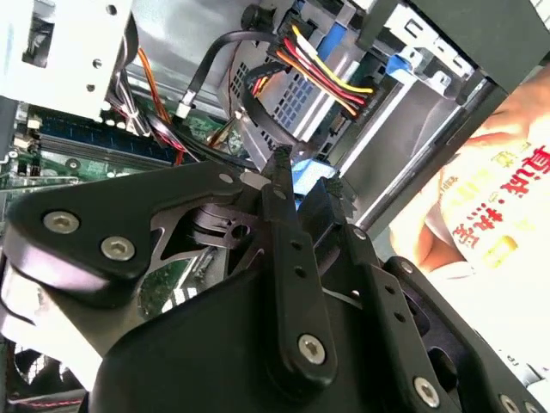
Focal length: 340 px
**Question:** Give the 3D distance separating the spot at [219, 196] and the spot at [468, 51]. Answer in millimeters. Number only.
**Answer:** 164

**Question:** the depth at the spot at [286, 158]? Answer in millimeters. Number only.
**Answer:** 147

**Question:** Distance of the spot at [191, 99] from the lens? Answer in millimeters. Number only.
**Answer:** 253

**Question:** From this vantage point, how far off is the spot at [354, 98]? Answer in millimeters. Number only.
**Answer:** 190

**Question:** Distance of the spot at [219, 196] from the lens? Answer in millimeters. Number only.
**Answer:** 100

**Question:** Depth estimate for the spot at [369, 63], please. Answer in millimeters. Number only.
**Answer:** 191

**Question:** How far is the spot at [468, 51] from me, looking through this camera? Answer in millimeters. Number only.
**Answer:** 179

